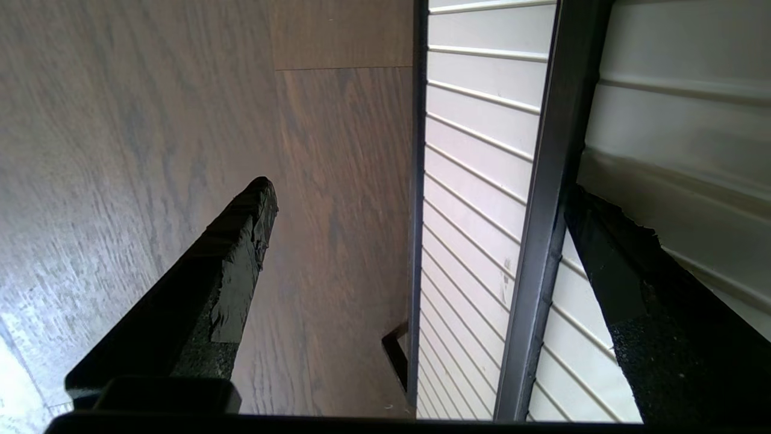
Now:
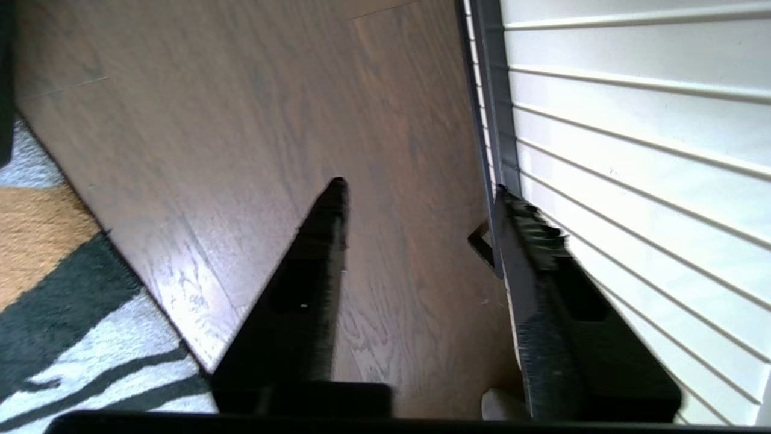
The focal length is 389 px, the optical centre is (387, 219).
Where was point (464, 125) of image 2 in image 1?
[399, 216]
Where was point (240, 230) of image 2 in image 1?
[75, 308]
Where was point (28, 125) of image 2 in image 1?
out of view
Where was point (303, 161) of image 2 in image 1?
[186, 231]
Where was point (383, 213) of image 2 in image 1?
[284, 304]
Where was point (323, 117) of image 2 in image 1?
[222, 182]
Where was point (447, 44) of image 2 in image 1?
[395, 123]
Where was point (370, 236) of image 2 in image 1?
[262, 328]
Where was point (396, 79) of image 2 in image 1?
[327, 152]
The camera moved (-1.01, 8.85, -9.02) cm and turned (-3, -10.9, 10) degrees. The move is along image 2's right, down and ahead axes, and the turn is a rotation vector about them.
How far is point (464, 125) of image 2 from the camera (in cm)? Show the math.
Match in image 1: (399, 216)
Lens distortion: small
Corrected for the turn = (399, 216) rotated by (3, 10.9, -10) degrees = (472, 187)
Parallax in y = 187 − 125 = 62 px
Pixels from centre = 187 − 219 = -32 px
Depth = (focal length × move down − pixels from centre × move ahead) / parallax = (389 × 8.85 − (-32) × (-9.02)) / 62 = (3442.65 − 288.64) / 62 = 3154.01 / 62 = 50.9 cm
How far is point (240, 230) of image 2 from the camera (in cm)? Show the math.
Match in image 1: (75, 308)
Lens distortion: small
Corrected for the turn = (75, 308) rotated by (3, 10.9, -10) degrees = (199, 318)
Parallax in y = 318 − 230 = 88 px
Pixels from centre = 318 − 219 = 99 px
Depth = (focal length × move down − pixels from centre × move ahead) / parallax = (389 × 8.85 − 99 × (-9.02)) / 88 = (3442.65 − (-892.98)) / 88 = 4335.63 / 88 = 49.3 cm
